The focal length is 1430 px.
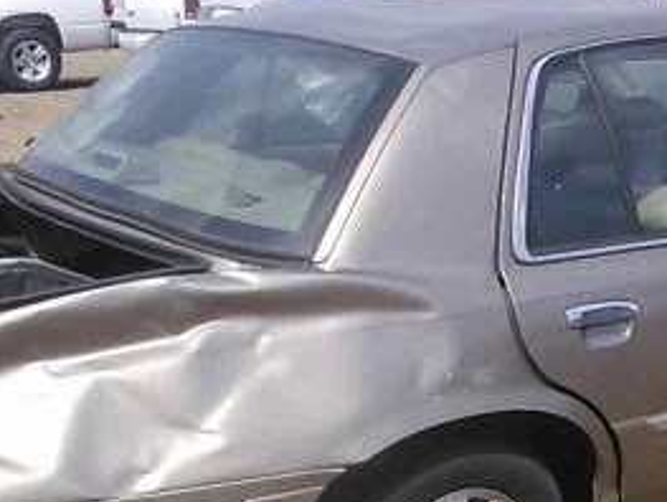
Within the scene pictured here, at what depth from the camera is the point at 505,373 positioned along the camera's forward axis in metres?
3.24

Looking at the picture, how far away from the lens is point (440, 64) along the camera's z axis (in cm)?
348

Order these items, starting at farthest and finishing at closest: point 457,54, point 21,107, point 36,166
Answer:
point 21,107
point 36,166
point 457,54

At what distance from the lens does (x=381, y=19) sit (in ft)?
12.7

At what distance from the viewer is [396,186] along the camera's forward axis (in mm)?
3275

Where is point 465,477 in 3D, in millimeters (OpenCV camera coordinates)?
(302, 520, 3234)

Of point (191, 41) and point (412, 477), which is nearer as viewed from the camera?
point (412, 477)

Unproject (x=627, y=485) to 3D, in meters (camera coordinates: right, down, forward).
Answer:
(0.75, 0.59, 3.55)

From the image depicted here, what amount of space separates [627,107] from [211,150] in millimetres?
1078

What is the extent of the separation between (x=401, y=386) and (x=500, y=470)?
39cm

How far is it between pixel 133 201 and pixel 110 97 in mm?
649

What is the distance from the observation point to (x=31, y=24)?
1722 centimetres

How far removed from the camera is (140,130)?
12.9 feet

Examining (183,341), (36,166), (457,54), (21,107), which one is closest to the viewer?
(183,341)

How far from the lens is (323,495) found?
119 inches

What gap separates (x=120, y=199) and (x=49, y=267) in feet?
0.98

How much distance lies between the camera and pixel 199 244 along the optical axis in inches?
132

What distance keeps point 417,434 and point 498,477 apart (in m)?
0.30

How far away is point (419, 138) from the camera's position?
11.0 ft

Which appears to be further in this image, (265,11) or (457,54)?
(265,11)

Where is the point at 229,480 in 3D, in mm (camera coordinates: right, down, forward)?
(-212, 469, 2899)

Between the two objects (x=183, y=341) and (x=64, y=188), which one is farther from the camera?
(x=64, y=188)

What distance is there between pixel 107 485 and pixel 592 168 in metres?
1.51
